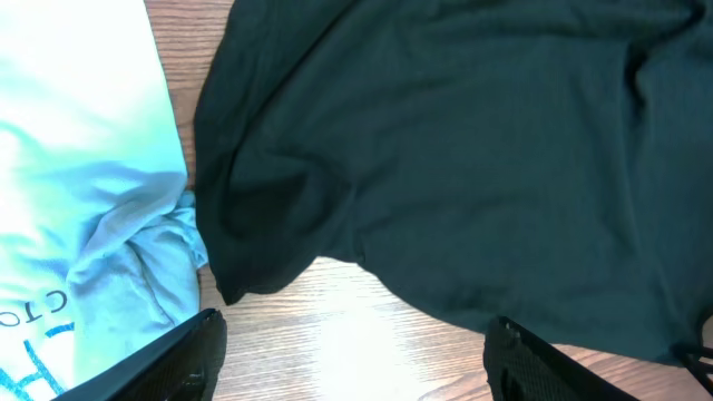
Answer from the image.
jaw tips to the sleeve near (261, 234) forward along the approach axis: 17.5 cm
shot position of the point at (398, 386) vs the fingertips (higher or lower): lower
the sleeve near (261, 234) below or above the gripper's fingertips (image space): above
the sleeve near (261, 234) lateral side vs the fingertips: left
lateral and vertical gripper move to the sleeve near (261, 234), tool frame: 7.6 cm left / 7.8 cm down
